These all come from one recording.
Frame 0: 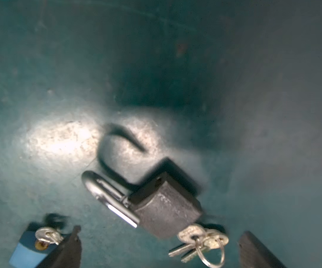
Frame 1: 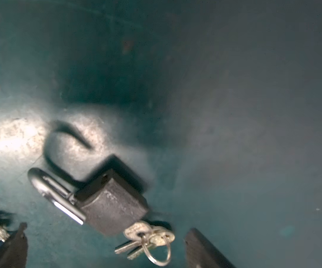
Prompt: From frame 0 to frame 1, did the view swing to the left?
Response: no

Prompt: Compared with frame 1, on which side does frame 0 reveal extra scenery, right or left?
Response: left

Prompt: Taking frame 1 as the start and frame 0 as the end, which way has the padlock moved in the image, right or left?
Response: right

